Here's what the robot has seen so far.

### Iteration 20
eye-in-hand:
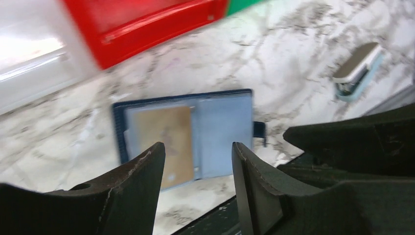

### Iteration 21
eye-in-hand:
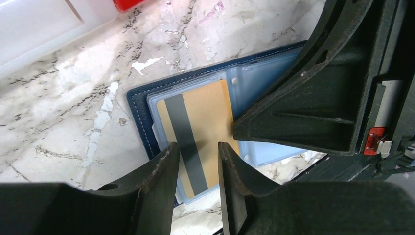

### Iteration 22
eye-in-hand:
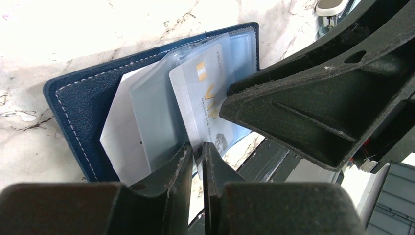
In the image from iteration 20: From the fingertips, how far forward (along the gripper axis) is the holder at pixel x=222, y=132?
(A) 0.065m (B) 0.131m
A
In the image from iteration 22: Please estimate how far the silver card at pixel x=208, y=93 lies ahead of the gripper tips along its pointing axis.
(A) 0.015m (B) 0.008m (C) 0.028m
C
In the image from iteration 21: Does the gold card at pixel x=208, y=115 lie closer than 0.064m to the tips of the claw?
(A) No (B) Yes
B
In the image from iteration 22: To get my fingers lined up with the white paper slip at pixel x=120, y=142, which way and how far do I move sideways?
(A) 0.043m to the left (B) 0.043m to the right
A
